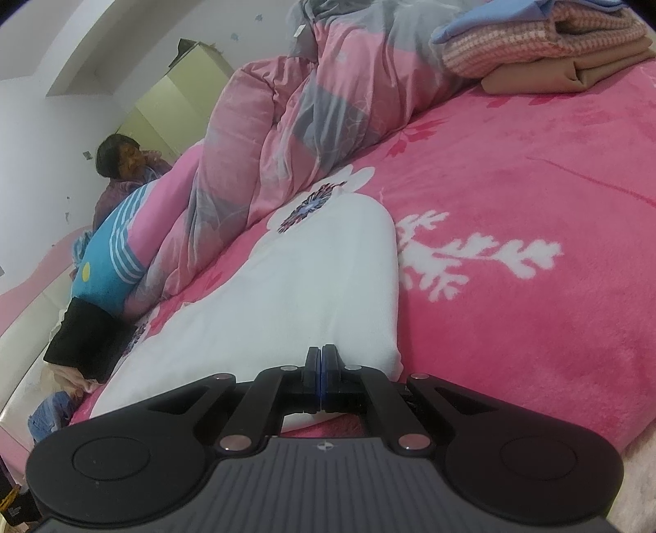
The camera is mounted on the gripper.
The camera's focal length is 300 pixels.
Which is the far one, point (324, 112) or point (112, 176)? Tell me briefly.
Probably point (112, 176).
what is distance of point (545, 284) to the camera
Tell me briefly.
It's about 103 millimetres away.
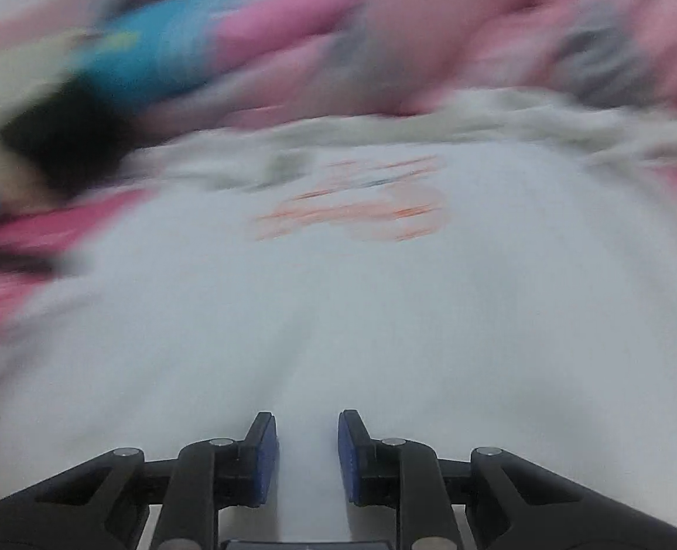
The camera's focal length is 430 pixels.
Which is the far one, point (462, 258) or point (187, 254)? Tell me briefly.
Probably point (187, 254).
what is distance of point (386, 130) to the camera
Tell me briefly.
It's about 507 millimetres away.
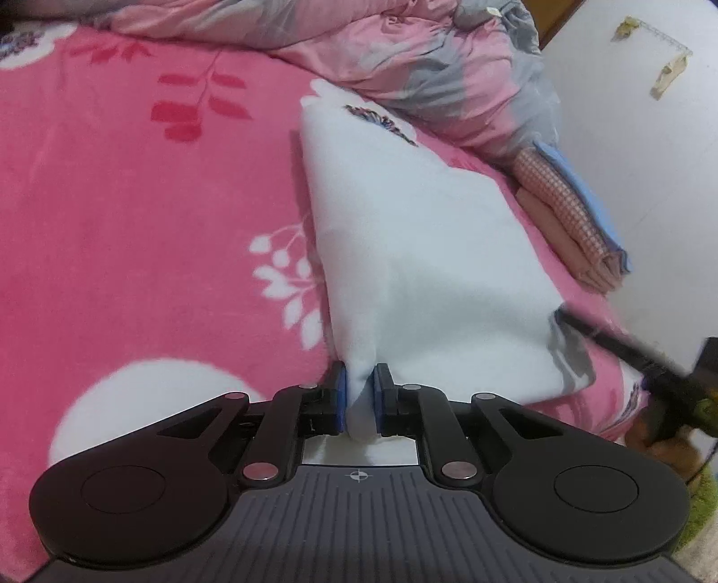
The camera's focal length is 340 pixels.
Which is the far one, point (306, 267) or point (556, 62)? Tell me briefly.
Probably point (556, 62).
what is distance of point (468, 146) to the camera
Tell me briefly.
It's about 626 millimetres away.
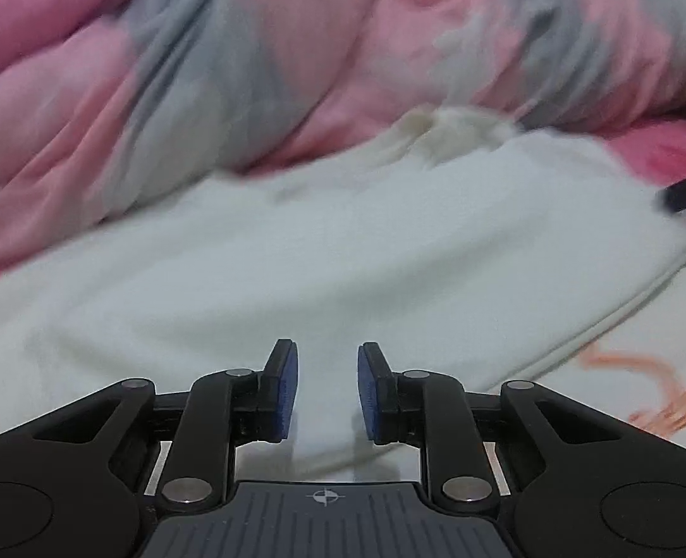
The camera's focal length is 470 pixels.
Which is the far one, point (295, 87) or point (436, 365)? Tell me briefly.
Probably point (295, 87).
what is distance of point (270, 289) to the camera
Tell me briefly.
It's about 222 millimetres away.
